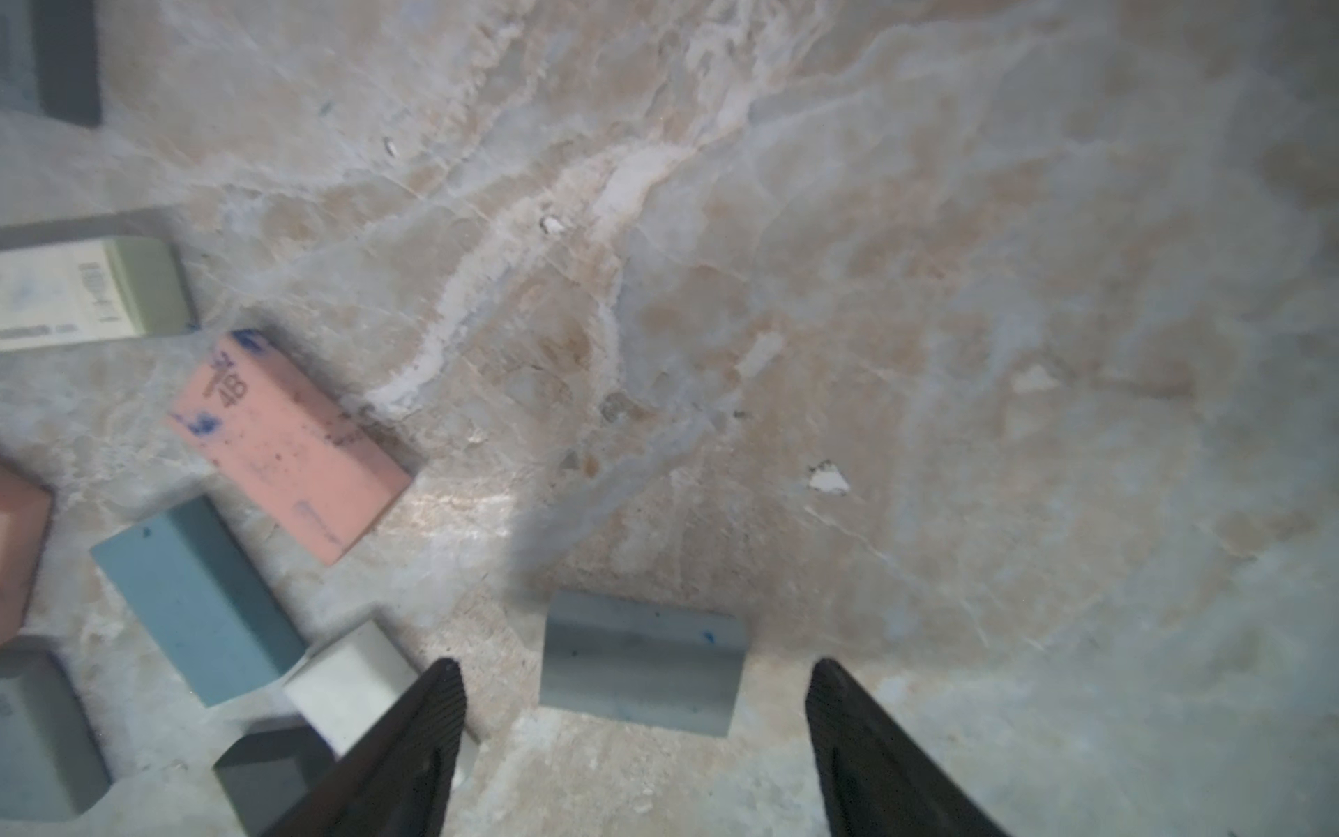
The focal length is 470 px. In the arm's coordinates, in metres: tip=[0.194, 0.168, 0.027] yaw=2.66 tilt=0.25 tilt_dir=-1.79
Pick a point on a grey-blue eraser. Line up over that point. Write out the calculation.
Grey-blue eraser: at (640, 663)
Where the gripper would land: (644, 656)
Offset right in the image ≈ 0.000 m
Offset up in the image ≈ -0.002 m
Image right, in the arm's axes = (cos(yaw), sin(yaw)) = (cos(2.66), sin(2.66)) = (-0.886, 0.463)
Image up, in the arm's axes = (-sin(yaw), cos(yaw)) = (-0.463, -0.886)
Move = offset right × image right + offset up × image up = 0.000 × (-0.886, 0.463) + (-0.002) × (-0.463, -0.886) = (0.001, 0.002) m
Target = tip + move = (0.194, 0.168) + (0.001, 0.002) = (0.195, 0.170) m
Length of the move = √(0.001² + 0.002²) = 0.002 m
Lined up to begin with (within 0.02 m)? 0.002 < 0.02, so yes
